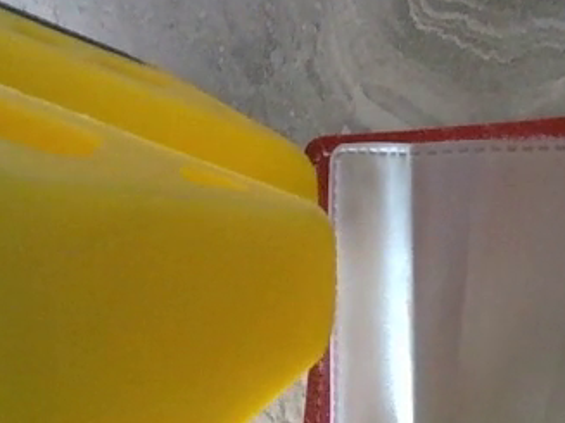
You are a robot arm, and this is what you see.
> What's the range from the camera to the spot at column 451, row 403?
10 cm
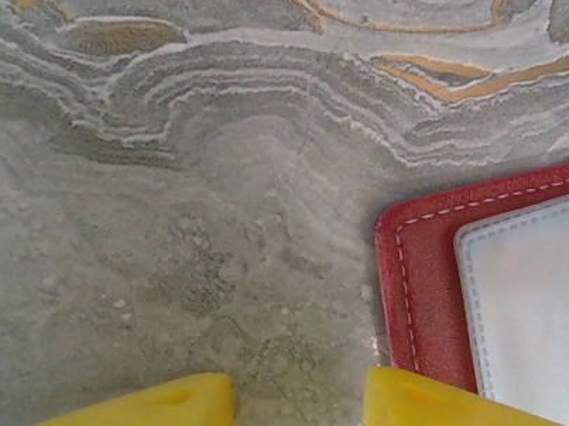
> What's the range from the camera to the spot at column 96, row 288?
9 cm
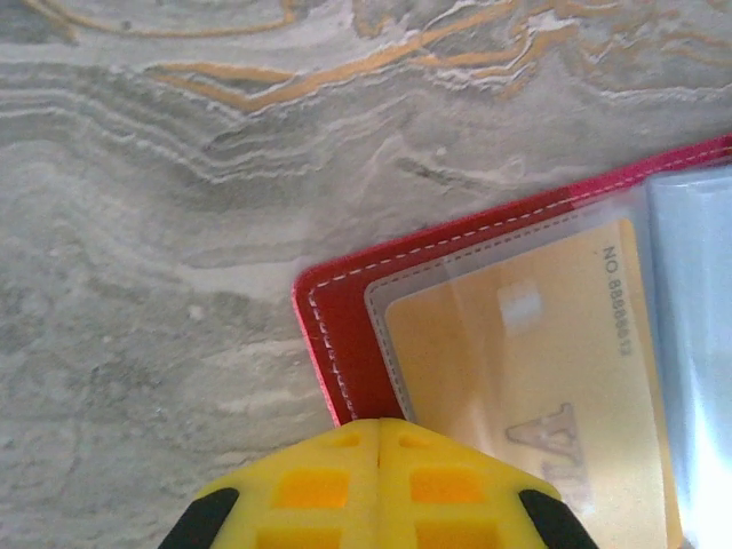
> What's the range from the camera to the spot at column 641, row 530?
11 cm
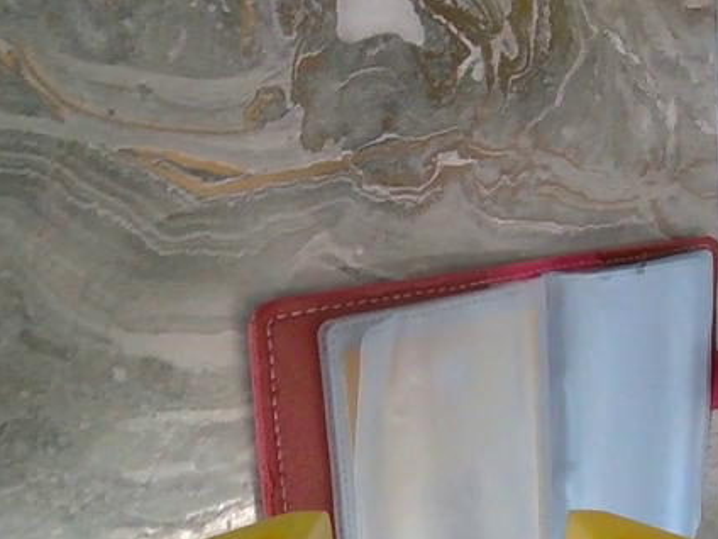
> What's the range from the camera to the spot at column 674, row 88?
19 cm
